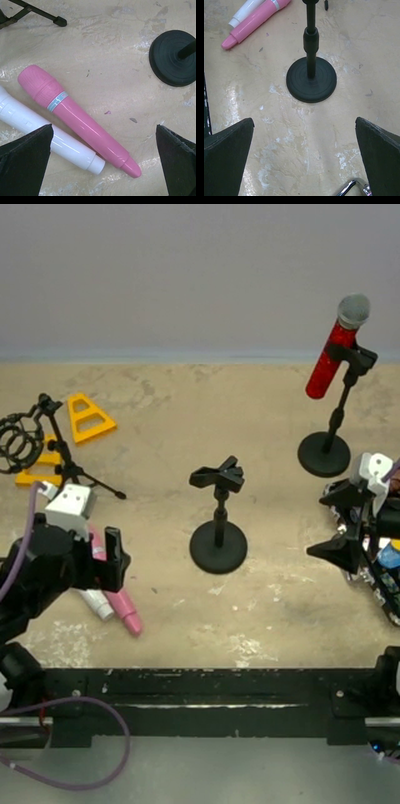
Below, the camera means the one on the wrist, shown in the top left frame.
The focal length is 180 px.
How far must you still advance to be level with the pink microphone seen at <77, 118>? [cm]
7
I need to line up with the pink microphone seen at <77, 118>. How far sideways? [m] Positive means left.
+0.05
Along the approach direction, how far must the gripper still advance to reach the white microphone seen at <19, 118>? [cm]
6
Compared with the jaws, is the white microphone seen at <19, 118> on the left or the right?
left
